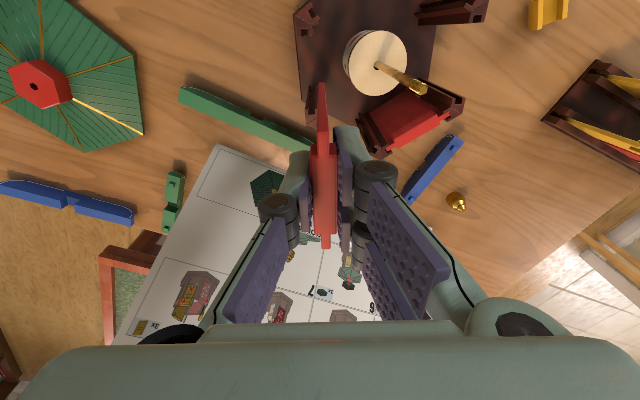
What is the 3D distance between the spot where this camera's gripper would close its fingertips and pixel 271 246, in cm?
5.9

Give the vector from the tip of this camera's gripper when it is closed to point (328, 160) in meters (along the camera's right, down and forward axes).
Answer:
(0.001, -0.006, -0.024)

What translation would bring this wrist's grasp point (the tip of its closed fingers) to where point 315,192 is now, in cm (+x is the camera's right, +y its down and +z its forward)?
(-0.4, 0.7, -1.5)

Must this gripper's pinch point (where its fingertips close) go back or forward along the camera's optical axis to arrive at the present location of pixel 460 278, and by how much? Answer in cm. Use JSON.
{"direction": "back", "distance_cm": 7.6}

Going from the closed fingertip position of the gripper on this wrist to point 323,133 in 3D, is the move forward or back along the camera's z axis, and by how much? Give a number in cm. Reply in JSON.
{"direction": "back", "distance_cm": 3.0}

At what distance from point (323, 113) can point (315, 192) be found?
39 millimetres

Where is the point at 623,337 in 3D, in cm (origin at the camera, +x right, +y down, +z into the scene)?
(270.0, 122.3, 226.0)

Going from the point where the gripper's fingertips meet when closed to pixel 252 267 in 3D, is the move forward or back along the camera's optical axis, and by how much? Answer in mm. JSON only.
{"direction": "back", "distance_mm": 59}

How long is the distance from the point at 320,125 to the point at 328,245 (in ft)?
0.201

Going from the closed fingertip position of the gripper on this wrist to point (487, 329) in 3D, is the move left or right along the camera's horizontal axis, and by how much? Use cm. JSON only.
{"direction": "right", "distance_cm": 2.4}

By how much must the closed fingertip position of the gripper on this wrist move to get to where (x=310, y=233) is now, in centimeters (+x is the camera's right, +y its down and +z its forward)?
(-1.7, 6.3, 26.8)

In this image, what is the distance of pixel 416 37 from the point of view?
301mm

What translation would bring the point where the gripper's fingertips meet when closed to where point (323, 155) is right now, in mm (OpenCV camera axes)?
(-1, -8, -25)

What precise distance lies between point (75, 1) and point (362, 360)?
1.573 ft

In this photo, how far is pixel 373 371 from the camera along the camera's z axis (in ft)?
0.108

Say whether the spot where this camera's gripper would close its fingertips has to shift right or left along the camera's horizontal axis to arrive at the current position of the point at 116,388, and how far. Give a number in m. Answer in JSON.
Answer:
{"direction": "left", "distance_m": 0.028}

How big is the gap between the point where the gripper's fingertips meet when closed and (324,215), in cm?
2.0

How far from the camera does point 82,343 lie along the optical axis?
226.7cm

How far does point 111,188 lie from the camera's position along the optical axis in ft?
1.474

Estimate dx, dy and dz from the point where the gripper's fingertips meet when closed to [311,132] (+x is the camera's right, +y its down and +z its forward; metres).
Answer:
(-0.015, -0.095, 0.265)
